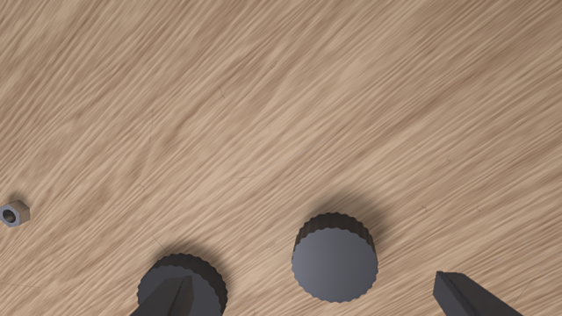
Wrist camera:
Q1. Which way is the nut near x=14, y=213 from the fingertips, left or right, and how far?
A1. 0.189 meters left

Q2. Gripper needs to face pixel x=518, y=36. What's the shift across and up/down?
A2. 0.106 meters right; 0.066 meters up

Q3. What is the fingertip distance to the cap near x=335, y=258?
A3. 0.098 meters

Q4. Looking at the image, is the cap near x=203, y=283 situated on the gripper's left or right?
A4. left

Q5. does the gripper's pointing line pass within 0.04 meters of pixel x=450, y=102
Yes or no?
A5. no

Q6. Is pixel x=452, y=269 found on the right side of the jaws from the camera's view? Yes or no?
A6. yes

